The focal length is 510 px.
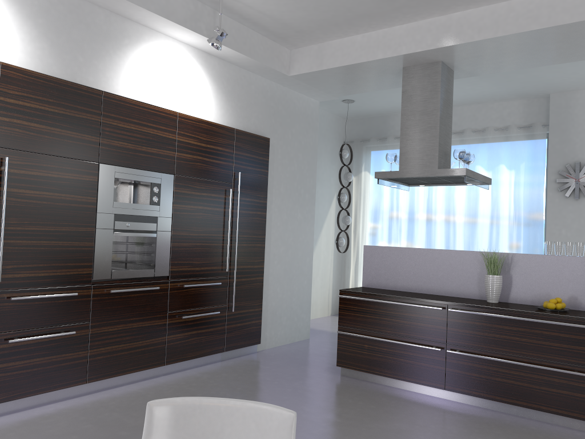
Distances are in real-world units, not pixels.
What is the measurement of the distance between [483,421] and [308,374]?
5.69 ft

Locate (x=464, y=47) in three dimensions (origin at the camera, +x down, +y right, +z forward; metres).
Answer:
(-1.61, 1.62, 4.75)

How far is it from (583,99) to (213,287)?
18.1 ft

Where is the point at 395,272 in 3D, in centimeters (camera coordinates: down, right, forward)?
(55, 106, 523)

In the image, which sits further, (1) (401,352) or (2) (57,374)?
(1) (401,352)

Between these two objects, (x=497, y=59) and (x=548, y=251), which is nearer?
(x=548, y=251)

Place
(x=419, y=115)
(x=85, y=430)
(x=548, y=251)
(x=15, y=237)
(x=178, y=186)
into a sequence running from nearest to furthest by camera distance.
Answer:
(x=85, y=430) < (x=15, y=237) < (x=548, y=251) < (x=178, y=186) < (x=419, y=115)

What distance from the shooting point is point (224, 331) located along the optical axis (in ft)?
17.7

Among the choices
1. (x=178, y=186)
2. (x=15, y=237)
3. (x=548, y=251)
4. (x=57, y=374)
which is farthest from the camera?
(x=178, y=186)

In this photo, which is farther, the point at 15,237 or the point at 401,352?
the point at 401,352

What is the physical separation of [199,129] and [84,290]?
6.26 ft

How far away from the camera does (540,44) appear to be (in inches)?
181

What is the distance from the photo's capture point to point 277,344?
20.5 ft

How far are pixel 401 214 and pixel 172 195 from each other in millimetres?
4665

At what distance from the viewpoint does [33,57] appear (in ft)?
12.4

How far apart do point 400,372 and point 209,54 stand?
144 inches

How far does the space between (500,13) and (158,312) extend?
160 inches

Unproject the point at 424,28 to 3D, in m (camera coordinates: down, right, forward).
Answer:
(-1.84, 1.27, 4.87)

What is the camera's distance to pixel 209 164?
5.17m

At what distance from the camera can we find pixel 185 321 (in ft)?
16.2

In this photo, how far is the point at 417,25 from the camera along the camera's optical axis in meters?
4.92

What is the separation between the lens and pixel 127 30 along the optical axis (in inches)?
174

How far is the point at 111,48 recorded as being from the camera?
430cm
